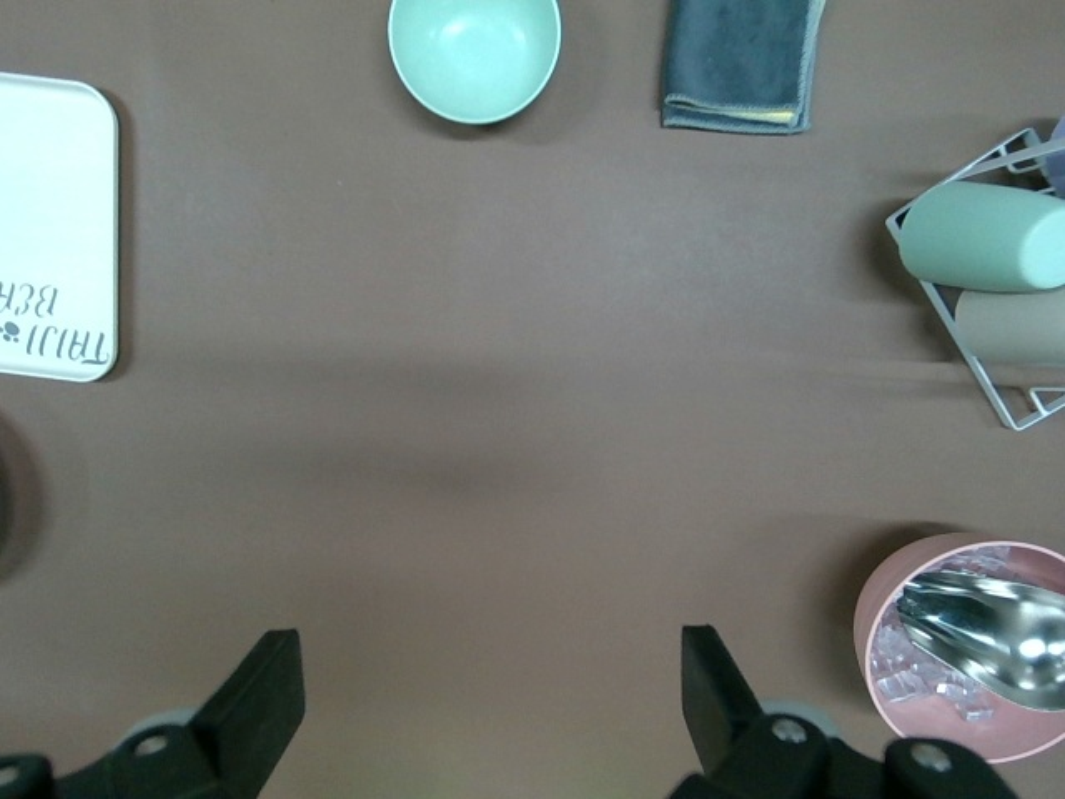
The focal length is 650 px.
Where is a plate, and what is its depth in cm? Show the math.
Position in the image: (57, 124)
Edges: (59, 80), (59, 378)
Size in the image = 378 - 80 = 298 px
True size ≈ 26.6 cm
Distance = focal length × true size / size in the image = 650 × 26.6 / 298 = 58.0 cm
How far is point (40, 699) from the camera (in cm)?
66.5
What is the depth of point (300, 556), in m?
0.627
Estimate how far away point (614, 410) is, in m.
0.591
